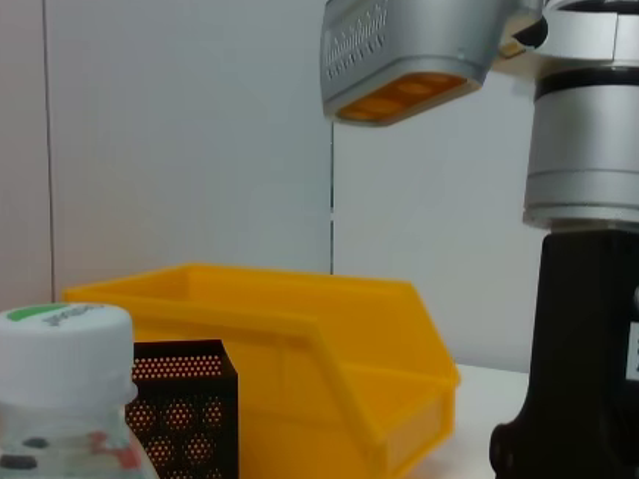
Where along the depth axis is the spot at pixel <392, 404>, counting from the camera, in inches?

23.2 inches

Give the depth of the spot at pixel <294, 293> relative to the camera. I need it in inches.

24.7 inches

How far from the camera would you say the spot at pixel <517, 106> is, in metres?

0.844 metres

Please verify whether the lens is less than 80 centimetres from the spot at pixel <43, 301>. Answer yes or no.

yes

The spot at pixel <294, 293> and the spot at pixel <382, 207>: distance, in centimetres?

30.1 centimetres

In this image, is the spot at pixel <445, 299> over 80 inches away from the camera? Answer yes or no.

no

